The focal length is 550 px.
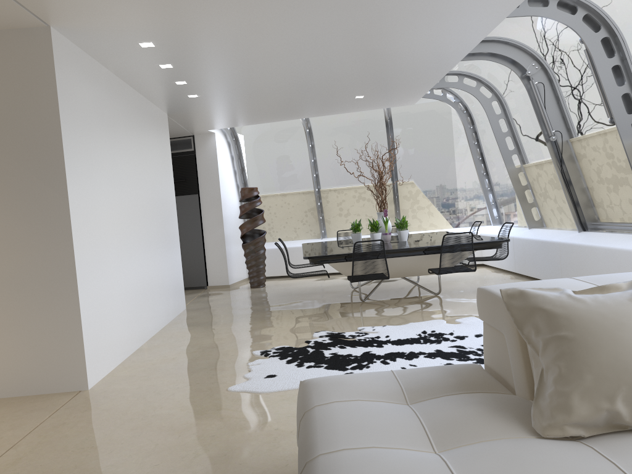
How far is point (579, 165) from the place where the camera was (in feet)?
22.9

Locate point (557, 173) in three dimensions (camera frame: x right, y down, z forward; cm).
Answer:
(311, -82, 705)

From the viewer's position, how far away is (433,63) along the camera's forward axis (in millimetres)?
6469

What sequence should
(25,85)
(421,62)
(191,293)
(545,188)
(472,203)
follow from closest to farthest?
1. (25,85)
2. (421,62)
3. (545,188)
4. (191,293)
5. (472,203)

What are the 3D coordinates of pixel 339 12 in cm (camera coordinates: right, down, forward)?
(20, -186, 452)

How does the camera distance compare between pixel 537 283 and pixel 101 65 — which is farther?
pixel 101 65

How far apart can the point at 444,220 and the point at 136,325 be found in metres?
6.76

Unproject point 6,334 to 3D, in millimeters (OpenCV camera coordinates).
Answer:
(-2474, 782, 4375)

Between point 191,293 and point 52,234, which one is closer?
point 52,234

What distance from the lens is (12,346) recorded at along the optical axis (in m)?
4.38

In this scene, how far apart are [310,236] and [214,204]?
7.20 feet

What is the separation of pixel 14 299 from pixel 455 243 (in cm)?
437

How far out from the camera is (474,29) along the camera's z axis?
528 cm

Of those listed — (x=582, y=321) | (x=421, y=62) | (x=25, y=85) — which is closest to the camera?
(x=582, y=321)

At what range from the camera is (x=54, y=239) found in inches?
172

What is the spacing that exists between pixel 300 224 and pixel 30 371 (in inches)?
288

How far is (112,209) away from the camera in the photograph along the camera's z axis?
534 centimetres

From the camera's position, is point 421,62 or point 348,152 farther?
point 348,152

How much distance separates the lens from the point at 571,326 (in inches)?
73.5

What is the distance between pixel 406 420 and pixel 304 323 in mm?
4381

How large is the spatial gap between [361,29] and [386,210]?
325 cm

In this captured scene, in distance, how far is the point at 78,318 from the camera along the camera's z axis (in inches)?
173

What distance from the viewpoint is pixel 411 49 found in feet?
18.9
